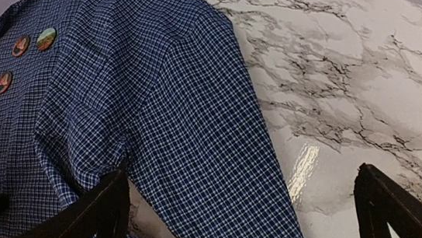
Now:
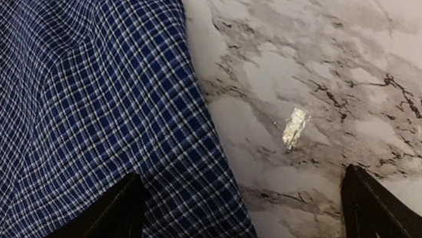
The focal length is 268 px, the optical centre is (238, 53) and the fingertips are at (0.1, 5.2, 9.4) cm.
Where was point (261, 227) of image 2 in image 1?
[271, 117]
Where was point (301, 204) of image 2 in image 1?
[287, 107]
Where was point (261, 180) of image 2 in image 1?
[270, 97]
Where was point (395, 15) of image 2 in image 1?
[330, 33]
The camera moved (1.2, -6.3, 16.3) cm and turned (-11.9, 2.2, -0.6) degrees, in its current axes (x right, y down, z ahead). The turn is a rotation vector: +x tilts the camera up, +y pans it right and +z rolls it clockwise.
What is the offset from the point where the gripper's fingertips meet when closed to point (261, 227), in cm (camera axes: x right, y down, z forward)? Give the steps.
Same point in image 1: (271, 117)
Lens distortion: too large to triangulate
Depth by eye ≈ 9.3 cm
Right of the camera ≈ 0.9 cm
Down from the camera ≈ 7.1 cm
From the fingertips = (right, down, depth) − fingertips = (0.9, 7.1, 9.3) − (0.1, 5.2, 9.4) = (0.8, 1.9, -0.1) cm
Would the fingertips close on that exact spot? maybe
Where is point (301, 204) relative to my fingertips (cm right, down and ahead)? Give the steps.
Same point in image 1: (287, 107)
Lens distortion: too large to triangulate
Depth by eye ≈ 9.5 cm
Right of the camera ≈ 2.5 cm
Down from the camera ≈ 6.2 cm
From the fingertips = (right, down, depth) − fingertips = (2.5, 6.2, 9.5) − (0.1, 5.2, 9.4) = (2.4, 1.0, 0.1) cm
Would the fingertips close on that exact spot? maybe
